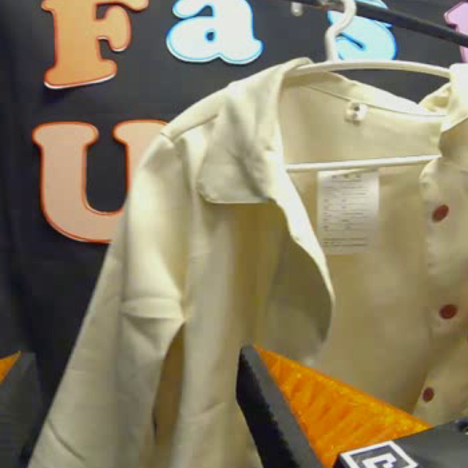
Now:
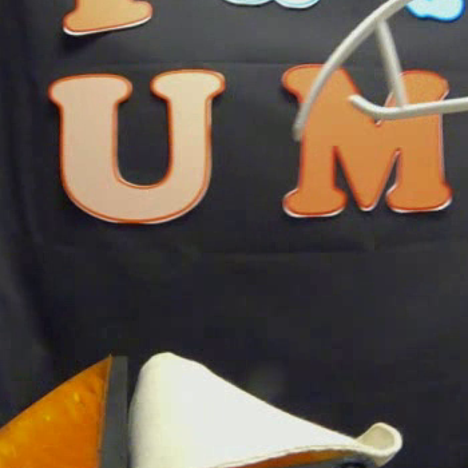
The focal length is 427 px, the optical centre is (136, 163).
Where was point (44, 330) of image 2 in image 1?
[25, 324]
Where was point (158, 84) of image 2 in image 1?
[119, 131]
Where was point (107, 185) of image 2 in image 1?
[78, 211]
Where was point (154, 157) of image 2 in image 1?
[115, 190]
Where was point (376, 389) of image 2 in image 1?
hidden
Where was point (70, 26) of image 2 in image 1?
[50, 80]
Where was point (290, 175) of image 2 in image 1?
hidden
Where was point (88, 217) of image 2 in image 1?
[63, 237]
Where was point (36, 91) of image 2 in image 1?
[23, 134]
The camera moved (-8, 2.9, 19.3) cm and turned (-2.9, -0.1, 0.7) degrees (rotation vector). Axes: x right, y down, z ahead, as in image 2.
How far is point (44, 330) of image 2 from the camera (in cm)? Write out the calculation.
In image 1: (25, 324)
Lens distortion: too large to triangulate
Estimated depth: about 78.5 cm
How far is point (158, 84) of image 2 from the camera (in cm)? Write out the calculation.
In image 1: (119, 131)
Lens distortion: too large to triangulate
Estimated depth: about 77.2 cm
